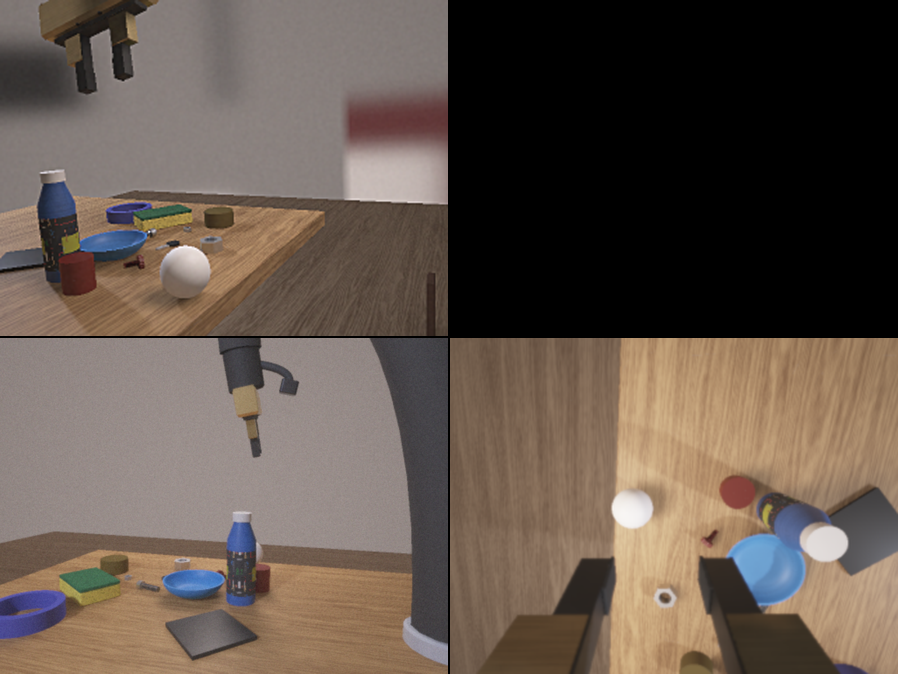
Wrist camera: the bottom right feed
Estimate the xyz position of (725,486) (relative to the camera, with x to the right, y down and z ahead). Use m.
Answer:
(0.061, -0.023, 0.302)

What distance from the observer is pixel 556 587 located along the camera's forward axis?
4.856ft

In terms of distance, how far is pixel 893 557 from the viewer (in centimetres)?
33.7

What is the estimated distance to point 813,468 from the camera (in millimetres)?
326

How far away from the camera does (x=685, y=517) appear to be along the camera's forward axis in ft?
1.170

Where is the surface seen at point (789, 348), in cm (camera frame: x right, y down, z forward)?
(13.7, -19.0, 30.4)

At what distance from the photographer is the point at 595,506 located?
1.345 meters

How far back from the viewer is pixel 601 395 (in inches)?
48.34

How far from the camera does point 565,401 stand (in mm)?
1253

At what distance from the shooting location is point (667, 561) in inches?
14.68

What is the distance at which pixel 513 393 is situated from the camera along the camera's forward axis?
127.4 centimetres

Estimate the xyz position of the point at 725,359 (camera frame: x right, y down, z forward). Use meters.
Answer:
(0.062, -0.186, 0.313)

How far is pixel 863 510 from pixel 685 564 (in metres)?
0.246
